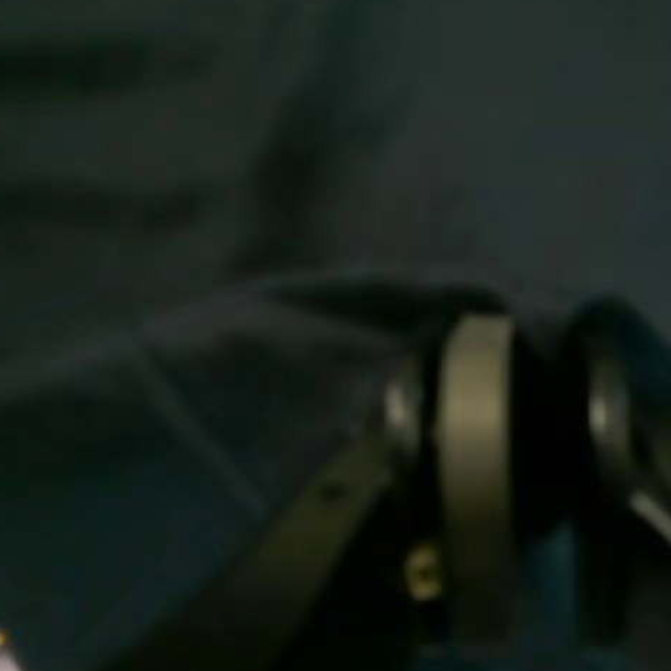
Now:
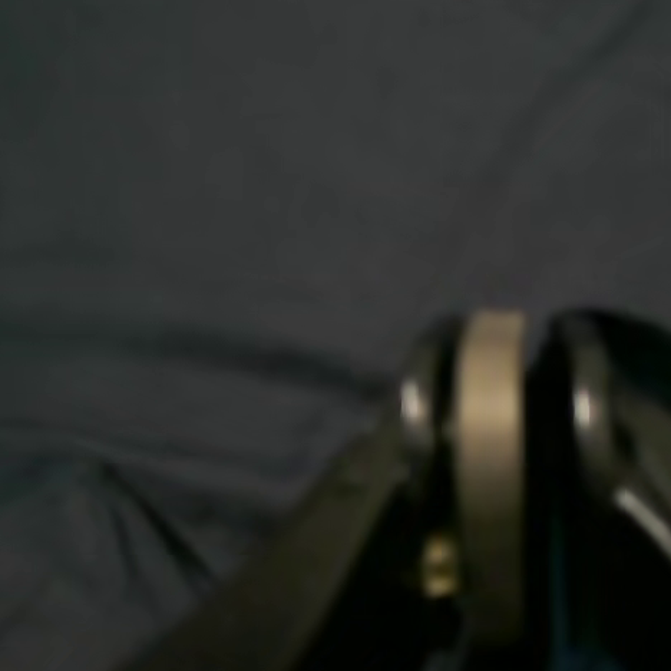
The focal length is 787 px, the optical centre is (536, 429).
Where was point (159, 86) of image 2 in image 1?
out of view
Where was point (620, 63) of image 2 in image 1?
out of view
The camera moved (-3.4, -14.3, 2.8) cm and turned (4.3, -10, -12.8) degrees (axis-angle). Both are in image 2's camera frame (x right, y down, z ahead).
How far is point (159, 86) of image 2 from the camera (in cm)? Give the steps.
Match in image 1: out of view, so can't triangulate
Depth ≈ 24.7 cm
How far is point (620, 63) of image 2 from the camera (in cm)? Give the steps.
Match in image 1: out of view, so can't triangulate
Depth ≈ 22.9 cm
